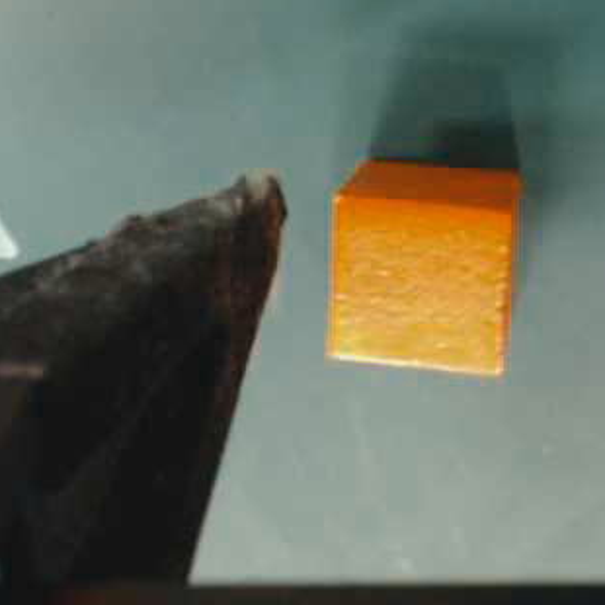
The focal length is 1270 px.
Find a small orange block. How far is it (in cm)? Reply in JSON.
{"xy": [426, 235], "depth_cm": 17.6}
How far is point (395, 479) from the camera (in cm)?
21.3
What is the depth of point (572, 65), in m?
0.193
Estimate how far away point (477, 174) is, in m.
0.195
